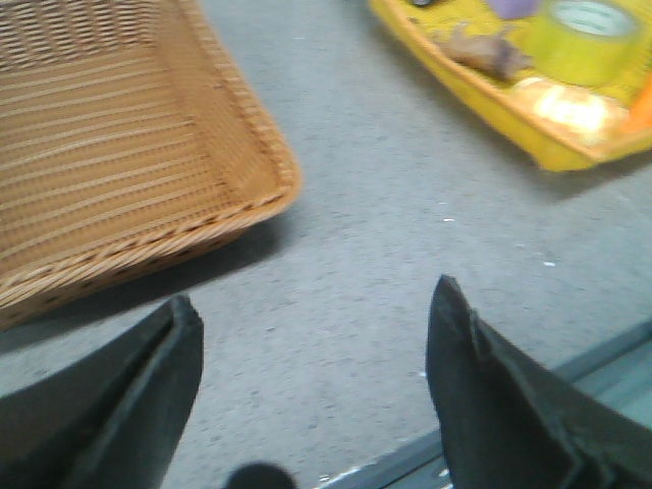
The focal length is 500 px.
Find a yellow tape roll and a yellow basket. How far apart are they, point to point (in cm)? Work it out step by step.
Yellow tape roll: at (581, 43), depth ~ 49.4 cm
Yellow basket: at (413, 24), depth ~ 47.8 cm
Difference across the image ~ 16.8 cm
Depth difference = 49.4 - 47.8 = 1.6 cm
Straight-line distance = sqrt(difference across the image**2 + depth difference**2) = sqrt(16.8**2 + 1.6**2) = 16.9 cm
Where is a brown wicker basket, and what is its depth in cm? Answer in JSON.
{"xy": [144, 155], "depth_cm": 40.5}
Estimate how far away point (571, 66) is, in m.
0.51
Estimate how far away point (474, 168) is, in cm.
44.1
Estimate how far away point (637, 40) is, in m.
0.50
